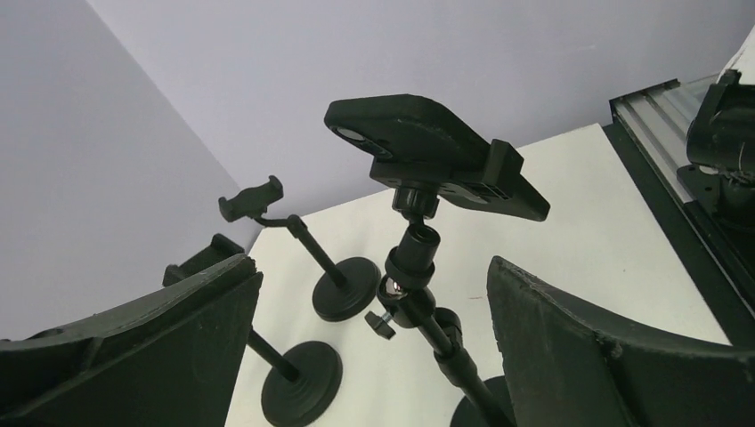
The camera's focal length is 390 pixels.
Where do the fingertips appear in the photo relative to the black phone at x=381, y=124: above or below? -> below
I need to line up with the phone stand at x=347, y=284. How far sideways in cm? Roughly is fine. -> left by 5
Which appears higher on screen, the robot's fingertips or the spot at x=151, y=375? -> the robot's fingertips
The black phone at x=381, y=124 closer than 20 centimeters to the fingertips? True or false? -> true
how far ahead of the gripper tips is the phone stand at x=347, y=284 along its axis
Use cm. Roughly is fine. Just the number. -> 20
